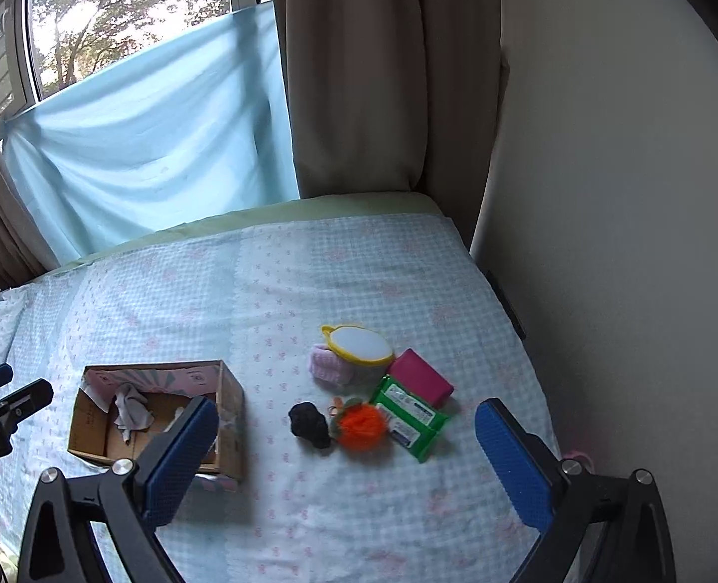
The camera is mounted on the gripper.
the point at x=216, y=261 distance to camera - 69.5 cm.
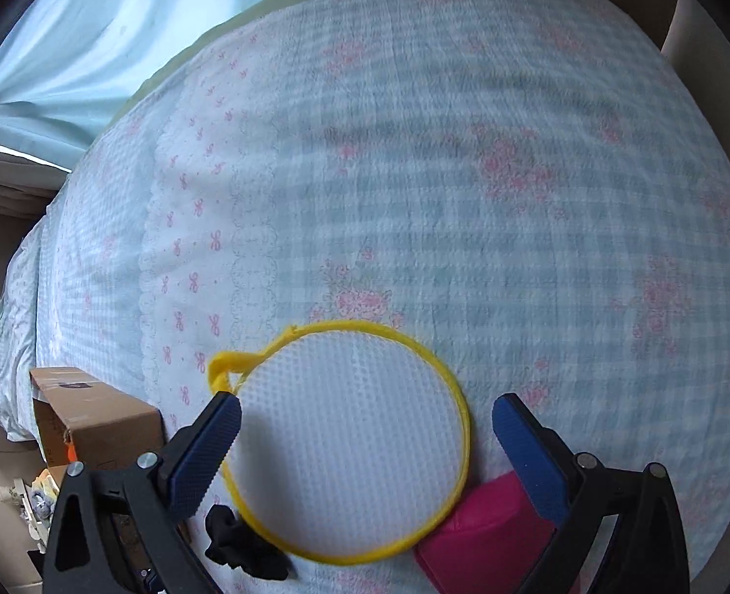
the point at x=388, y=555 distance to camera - 8.6 cm.
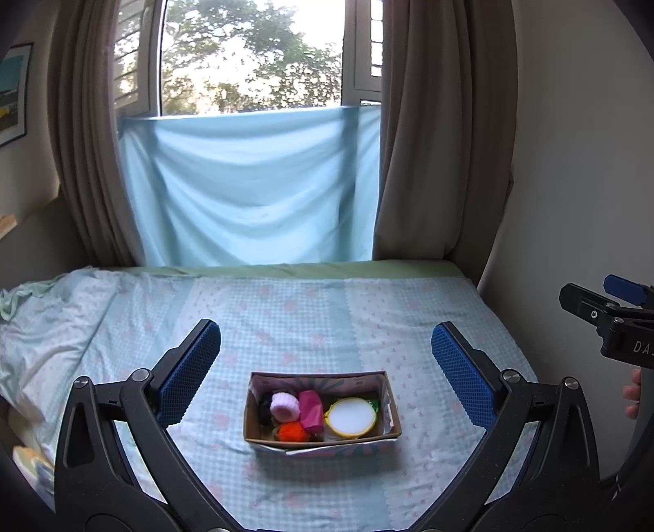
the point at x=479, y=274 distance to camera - 107.5 cm.
